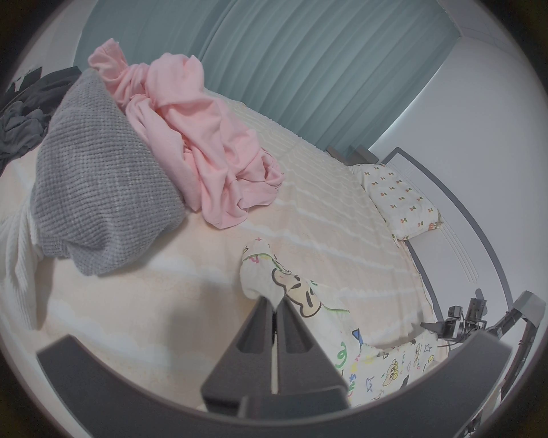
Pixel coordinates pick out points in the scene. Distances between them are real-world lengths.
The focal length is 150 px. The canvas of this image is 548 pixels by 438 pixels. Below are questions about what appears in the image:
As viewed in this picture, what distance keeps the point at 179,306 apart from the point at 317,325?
0.107 meters

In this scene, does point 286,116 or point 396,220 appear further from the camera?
point 286,116

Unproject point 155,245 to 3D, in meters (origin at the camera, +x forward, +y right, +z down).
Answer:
(0.113, -0.108, 0.024)

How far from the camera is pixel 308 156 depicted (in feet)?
2.071

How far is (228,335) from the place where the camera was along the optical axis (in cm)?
10.1

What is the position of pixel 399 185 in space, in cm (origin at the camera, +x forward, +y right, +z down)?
(81.3, 87.4, -23.5)

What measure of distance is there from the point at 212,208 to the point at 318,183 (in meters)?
0.386

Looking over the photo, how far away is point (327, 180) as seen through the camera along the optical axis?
54.1cm

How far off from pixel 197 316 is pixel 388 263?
505mm

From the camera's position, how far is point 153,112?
8.3 centimetres

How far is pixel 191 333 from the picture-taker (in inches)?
3.47

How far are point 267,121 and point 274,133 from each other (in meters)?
0.212

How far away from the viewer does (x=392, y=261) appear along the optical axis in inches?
16.12

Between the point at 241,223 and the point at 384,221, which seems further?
the point at 384,221

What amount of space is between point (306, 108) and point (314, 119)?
123 millimetres

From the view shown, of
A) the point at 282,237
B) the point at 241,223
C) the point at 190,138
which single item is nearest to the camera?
the point at 190,138

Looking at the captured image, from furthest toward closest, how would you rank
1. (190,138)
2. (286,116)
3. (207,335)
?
(286,116) → (190,138) → (207,335)

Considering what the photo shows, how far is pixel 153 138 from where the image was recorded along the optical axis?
0.284ft

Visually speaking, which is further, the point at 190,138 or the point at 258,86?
the point at 258,86

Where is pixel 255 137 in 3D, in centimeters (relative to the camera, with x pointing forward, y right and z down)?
(21.3, -2.7, -12.8)

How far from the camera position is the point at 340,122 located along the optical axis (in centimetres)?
114.2

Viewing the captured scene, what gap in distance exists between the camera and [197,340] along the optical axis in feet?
0.287

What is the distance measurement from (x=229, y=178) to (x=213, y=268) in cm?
9.5
